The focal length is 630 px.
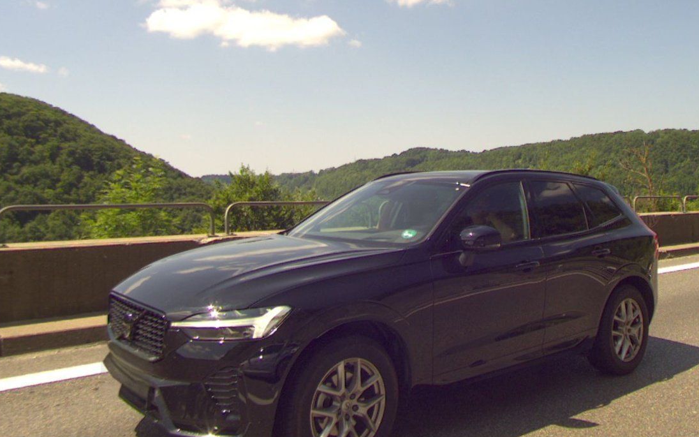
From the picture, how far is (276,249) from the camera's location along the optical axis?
402cm

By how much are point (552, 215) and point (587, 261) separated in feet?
1.54

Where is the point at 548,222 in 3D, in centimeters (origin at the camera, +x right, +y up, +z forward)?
(147, -3, 461)

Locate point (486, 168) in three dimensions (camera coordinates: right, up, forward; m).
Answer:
(1.07, 0.37, 4.85)

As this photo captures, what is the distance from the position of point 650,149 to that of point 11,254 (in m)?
22.7

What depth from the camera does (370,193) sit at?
17.3 ft

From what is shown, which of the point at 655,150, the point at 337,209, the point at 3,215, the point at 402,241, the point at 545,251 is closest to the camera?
the point at 402,241

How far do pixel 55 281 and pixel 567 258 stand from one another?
505 cm

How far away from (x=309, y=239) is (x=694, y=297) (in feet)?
21.3

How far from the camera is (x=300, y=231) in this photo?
4837 mm

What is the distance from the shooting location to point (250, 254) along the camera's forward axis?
3.92 m

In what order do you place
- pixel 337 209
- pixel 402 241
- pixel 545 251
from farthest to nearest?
1. pixel 337 209
2. pixel 545 251
3. pixel 402 241

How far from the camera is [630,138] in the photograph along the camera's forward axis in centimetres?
2340

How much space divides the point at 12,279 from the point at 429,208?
4.17 m

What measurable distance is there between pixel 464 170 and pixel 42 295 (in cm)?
447

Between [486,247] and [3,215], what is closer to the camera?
[486,247]

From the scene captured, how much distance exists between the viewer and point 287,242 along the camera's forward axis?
13.7ft

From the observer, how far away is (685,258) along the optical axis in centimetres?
1269

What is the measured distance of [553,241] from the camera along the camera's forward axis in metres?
4.50

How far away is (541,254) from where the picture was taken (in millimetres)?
4374

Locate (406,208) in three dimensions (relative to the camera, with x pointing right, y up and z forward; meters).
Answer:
(0.51, 0.08, 5.56)

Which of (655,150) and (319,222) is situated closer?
(319,222)
